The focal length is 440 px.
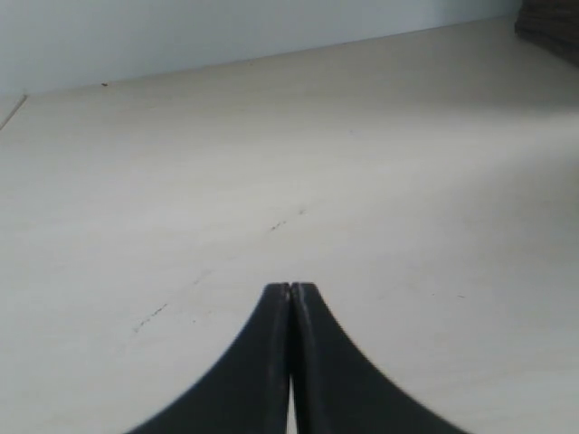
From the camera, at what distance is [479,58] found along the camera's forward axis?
1.916 feet

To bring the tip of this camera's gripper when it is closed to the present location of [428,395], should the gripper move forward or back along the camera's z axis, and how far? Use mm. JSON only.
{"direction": "forward", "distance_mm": 131}

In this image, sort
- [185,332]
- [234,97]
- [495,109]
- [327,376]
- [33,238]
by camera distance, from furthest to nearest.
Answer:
[234,97]
[495,109]
[33,238]
[185,332]
[327,376]

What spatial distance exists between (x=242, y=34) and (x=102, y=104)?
0.716 feet

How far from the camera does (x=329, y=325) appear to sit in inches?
3.61

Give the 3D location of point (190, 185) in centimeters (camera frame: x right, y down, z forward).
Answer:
(-9.5, -1.1, 43.6)

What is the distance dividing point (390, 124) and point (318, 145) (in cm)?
8.3

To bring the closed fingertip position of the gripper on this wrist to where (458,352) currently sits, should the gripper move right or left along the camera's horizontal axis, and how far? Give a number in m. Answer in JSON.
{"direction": "right", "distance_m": 0.100}

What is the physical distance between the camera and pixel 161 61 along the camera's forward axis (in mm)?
656

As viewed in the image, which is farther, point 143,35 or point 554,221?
point 143,35

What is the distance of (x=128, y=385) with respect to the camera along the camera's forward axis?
27.7 centimetres

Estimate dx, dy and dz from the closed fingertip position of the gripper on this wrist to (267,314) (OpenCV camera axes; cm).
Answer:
(-0.6, -0.7, -2.4)

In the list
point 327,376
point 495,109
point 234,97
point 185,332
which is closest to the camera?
point 327,376

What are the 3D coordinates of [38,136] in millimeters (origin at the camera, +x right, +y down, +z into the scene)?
(-308, -75, 555)

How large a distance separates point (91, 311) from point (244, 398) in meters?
0.299

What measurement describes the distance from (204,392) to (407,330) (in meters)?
0.239

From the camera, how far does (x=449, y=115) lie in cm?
48.4

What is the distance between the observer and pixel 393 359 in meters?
0.270

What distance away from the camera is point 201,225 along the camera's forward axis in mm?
388

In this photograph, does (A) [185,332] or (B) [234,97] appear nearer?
(A) [185,332]

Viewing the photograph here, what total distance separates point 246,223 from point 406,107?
0.246 metres

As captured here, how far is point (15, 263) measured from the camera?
37.8 cm

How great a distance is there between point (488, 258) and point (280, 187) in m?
0.187

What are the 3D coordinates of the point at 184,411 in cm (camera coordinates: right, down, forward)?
(-1.5, 3.0, 6.3)

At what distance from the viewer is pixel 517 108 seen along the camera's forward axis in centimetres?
47.8

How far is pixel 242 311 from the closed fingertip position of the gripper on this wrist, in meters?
0.200

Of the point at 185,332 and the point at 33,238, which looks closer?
the point at 185,332
